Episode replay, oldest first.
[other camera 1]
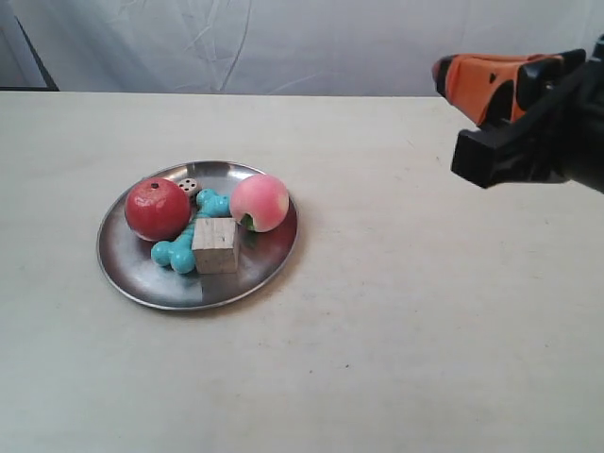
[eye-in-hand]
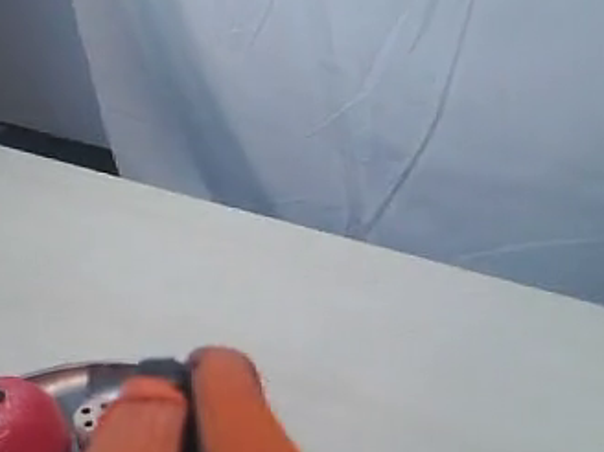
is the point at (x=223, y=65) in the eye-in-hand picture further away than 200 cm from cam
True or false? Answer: False
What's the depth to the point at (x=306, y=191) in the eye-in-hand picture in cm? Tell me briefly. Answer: Its depth is about 96.5 cm.
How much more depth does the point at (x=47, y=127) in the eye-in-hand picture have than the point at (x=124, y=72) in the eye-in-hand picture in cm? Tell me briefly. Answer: That's about 28.8 cm.
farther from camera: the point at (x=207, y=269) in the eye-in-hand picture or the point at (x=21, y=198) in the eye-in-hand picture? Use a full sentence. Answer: The point at (x=21, y=198) in the eye-in-hand picture, it's more distant.
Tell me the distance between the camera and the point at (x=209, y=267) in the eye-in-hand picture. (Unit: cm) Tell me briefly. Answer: Roughly 74.2 cm.
